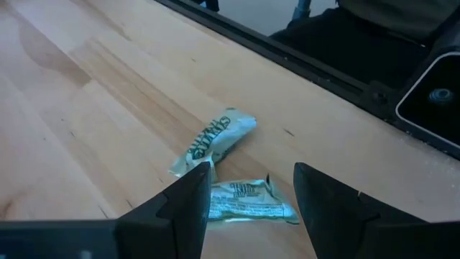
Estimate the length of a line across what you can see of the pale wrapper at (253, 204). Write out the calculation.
True span ≈ 1.8 cm
Endpoints: (253, 219), (255, 180)
Apparent span = √((255 − 253)² + (219 − 180)²) = 39 px
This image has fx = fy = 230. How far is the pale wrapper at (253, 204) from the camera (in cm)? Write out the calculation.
Distance = focal length × true span / apparent span = 230 × 1.8 / 39 = 10.6 cm
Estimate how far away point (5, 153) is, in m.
0.15
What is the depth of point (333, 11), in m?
0.47
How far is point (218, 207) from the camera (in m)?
0.11
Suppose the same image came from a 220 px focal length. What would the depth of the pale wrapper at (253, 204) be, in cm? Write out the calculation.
Distance = focal length × true span / apparent span = 220 × 1.8 / 39 = 10.2 cm
